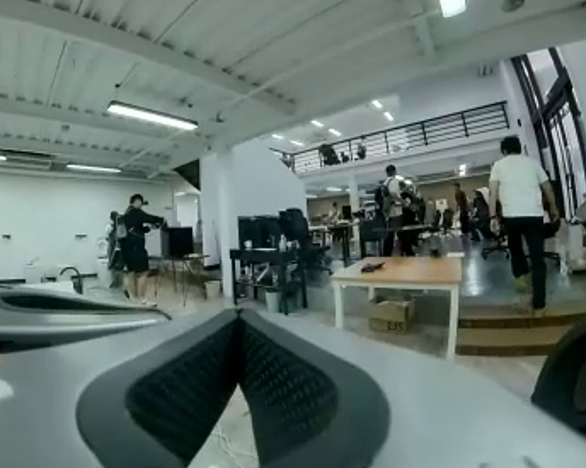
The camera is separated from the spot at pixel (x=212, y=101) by three hundred two centimetres.
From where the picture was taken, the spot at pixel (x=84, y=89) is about two hundred eleven centimetres away.
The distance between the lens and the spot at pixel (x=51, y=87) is one hundred eighty-seven centimetres.
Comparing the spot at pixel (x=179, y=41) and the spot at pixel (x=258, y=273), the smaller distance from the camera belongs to the spot at pixel (x=179, y=41).
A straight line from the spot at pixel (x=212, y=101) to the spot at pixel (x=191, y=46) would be one hundred sixteen centimetres long.
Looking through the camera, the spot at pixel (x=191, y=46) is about one hundred eighty-seven centimetres away.
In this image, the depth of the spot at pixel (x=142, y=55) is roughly one hundred sixty-two centimetres.
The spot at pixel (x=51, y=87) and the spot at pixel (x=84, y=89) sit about forty-one centimetres from each other.
